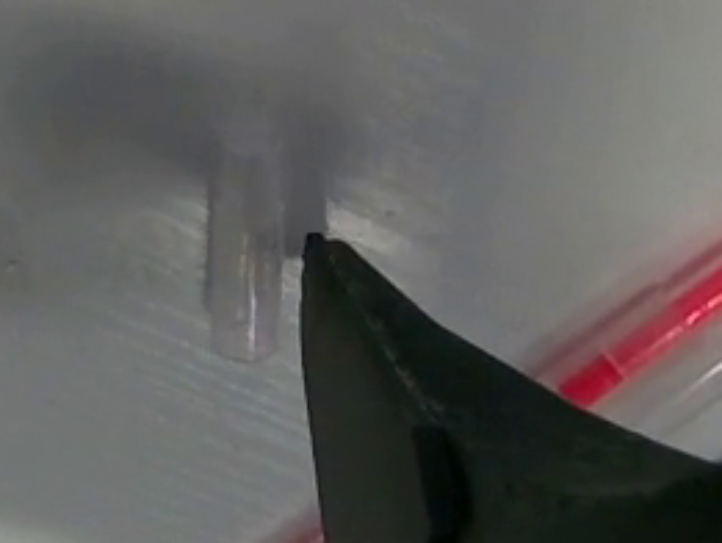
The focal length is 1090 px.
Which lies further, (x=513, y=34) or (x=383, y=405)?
(x=513, y=34)

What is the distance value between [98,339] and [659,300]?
8.4cm

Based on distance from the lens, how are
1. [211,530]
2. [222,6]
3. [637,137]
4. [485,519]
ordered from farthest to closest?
[211,530] > [637,137] > [222,6] > [485,519]

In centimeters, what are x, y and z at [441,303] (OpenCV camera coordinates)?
(1.1, 0.4, 16.7)

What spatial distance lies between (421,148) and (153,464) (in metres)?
0.067

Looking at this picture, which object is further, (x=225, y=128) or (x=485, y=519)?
(x=225, y=128)

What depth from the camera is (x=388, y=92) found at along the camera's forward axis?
0.145 m

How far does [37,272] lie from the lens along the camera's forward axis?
0.493ft

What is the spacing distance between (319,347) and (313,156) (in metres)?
0.032

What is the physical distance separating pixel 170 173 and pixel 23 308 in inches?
1.20

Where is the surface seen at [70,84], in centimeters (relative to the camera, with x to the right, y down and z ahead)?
(-3.7, -2.4, 13.5)

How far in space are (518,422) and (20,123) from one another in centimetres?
8.1

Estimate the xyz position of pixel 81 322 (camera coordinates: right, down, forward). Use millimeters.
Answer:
(-41, 8, 157)

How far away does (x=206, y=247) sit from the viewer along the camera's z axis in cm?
15.4

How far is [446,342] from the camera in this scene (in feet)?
0.347

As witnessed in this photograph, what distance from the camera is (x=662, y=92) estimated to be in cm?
15.4

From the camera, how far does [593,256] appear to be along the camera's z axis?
167mm

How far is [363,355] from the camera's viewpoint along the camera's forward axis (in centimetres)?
10.3

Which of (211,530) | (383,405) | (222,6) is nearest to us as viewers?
(383,405)

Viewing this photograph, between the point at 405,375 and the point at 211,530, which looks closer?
the point at 405,375

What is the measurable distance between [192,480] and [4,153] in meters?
0.065

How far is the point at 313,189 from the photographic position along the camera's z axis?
0.497 feet

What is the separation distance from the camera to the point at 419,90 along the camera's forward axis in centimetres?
14.6
